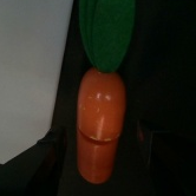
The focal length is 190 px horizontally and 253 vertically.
Camera distance of point x=58, y=122? Tell me briefly.
It's about 0.190 metres away.

Pick the nearer of the small bright orange carrot @ x=102, y=124 and point x=72, y=158. Tell me briefly.
The small bright orange carrot @ x=102, y=124 sits closer.

Quick sanity check: point x=73, y=71 more than 0.07 metres out from the camera? Reply YES or NO.
YES

Distance from camera to point x=130, y=0 minus distance to point x=13, y=181: what is it? Tell me briefly.
Close to 0.050 metres.

Need depth of point x=72, y=73 from the camera. Tell me briefly.
Around 0.168 metres.

